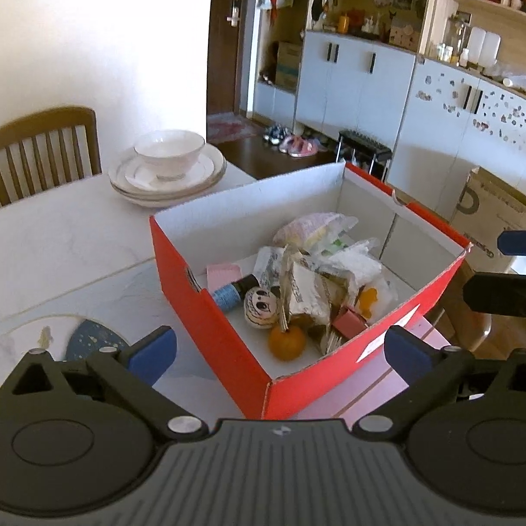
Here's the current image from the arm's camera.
- If a gripper carried one of them right in front of its camera, which would leave more of the scene visible, the smooth orange fruit at x=287, y=346 or the bowl at x=169, y=152?
= the smooth orange fruit
- When resizing the outline of the smooth orange fruit at x=287, y=346 to match the bowl at x=169, y=152, would a scale factor above 1 be an error?
= no
